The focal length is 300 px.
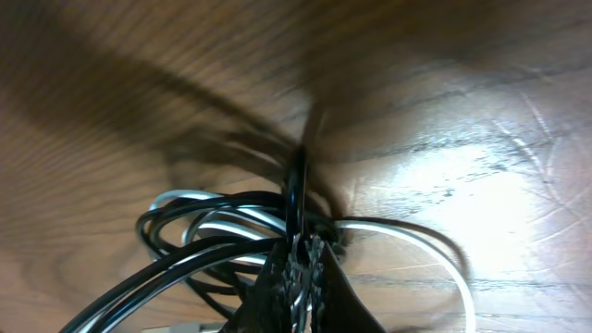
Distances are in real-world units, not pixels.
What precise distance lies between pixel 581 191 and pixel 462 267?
0.045m

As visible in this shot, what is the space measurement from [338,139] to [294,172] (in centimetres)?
2.0

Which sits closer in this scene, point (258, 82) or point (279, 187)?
point (258, 82)

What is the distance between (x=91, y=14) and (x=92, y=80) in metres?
0.028

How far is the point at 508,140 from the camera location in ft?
0.267

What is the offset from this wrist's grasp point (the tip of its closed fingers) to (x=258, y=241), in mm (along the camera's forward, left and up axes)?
(19, 13, 6)

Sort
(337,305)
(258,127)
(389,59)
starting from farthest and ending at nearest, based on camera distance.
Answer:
(258,127) > (389,59) > (337,305)

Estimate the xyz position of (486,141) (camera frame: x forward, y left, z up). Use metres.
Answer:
(0.084, -0.054, 0.007)

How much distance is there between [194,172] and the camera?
135 mm

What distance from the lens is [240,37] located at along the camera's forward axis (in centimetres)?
9.3

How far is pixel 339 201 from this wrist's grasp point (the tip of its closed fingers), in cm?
3.4

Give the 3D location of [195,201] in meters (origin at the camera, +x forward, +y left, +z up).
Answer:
(0.131, 0.043, -0.016)

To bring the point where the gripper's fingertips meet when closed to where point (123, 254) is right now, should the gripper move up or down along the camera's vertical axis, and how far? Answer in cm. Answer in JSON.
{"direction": "down", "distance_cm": 2.9}

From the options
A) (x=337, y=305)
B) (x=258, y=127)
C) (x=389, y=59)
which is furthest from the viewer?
(x=258, y=127)

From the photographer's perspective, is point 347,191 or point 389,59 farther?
point 347,191

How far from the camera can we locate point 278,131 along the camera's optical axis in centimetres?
10.7

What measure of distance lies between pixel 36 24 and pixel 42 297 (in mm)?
385

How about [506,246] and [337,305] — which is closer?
[337,305]

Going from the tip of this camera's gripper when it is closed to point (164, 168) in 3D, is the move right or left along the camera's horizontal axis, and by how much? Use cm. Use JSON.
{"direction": "left", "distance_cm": 6.1}

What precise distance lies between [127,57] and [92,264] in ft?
0.663

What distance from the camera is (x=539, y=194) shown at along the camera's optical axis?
3.40 inches

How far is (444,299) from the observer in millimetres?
122

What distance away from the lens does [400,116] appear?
0.290 feet

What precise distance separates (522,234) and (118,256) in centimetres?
23.6

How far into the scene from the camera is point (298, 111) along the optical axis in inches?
3.93

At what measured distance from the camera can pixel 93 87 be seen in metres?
0.128

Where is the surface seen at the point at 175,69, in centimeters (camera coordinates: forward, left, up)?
(10.8, 4.3, 3.4)
